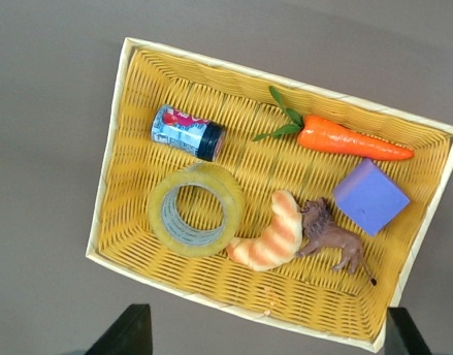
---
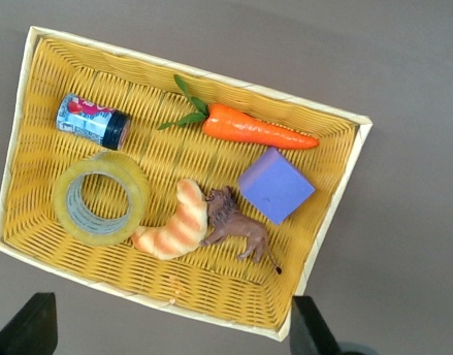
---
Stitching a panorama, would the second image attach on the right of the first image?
yes
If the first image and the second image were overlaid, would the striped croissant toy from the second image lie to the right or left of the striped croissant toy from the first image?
left
